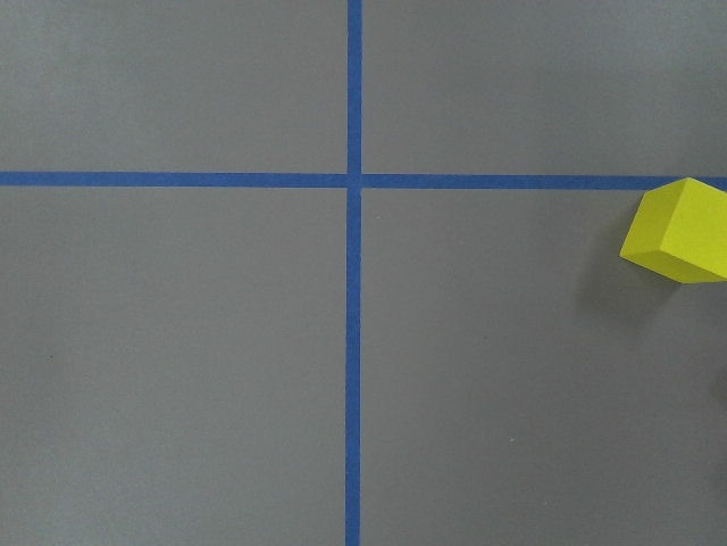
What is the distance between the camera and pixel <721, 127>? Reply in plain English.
Estimated at 372 millimeters.

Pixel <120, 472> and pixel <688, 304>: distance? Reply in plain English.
Just about 411 millimeters.

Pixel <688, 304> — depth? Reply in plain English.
That's 369 millimeters.

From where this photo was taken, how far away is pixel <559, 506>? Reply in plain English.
I'd say 364 millimeters.

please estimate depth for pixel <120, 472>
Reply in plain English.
I'd say 361 millimeters.

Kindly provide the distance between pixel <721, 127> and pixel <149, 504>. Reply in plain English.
Estimated: 479 millimeters.

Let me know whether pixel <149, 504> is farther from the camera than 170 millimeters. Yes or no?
Yes.

